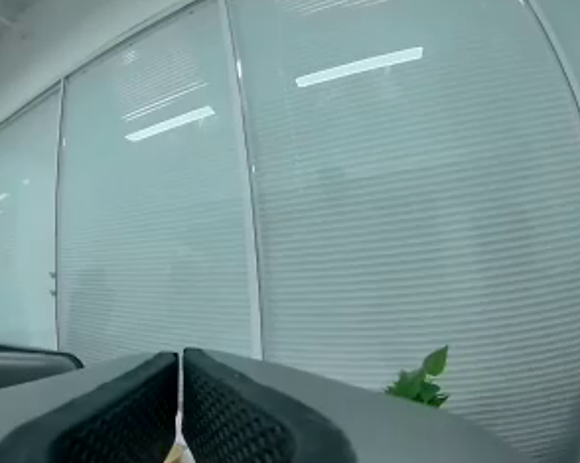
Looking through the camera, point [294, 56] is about 98.4 centimeters away.
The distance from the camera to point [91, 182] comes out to 117.4 centimeters.
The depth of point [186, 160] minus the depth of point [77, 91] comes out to -17.8 centimeters.
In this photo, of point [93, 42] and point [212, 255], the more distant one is point [93, 42].
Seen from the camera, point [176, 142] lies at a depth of 107.8 centimeters.
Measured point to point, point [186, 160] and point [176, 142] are 9.6 centimeters apart.
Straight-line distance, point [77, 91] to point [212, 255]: 124.3 centimeters.
